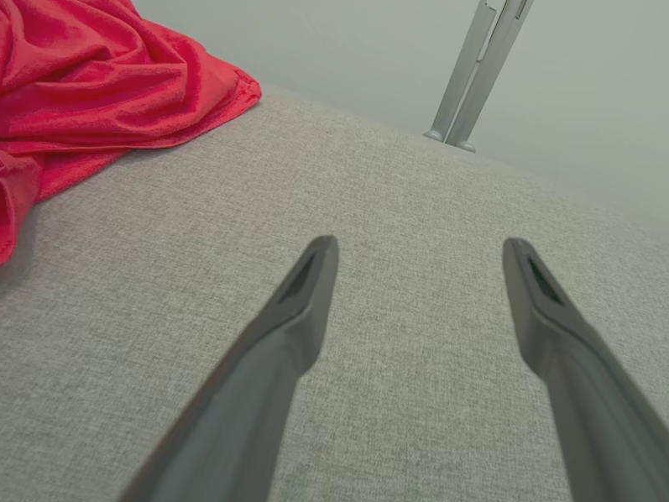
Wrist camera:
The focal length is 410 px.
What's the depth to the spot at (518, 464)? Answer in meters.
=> 0.19
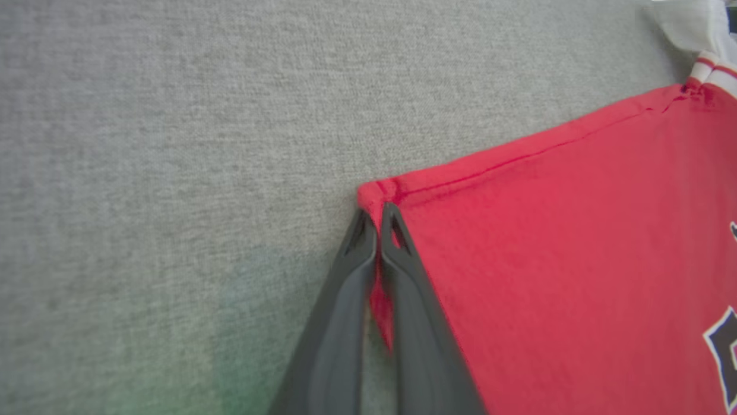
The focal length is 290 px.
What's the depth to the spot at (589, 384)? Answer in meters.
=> 0.10
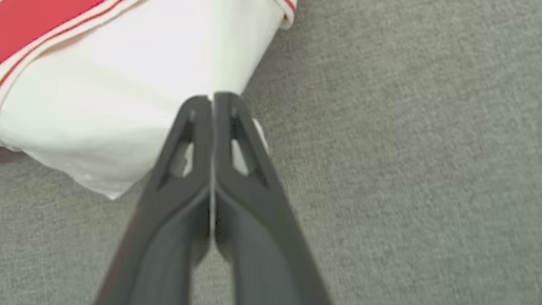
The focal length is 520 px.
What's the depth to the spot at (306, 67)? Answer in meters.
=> 0.22
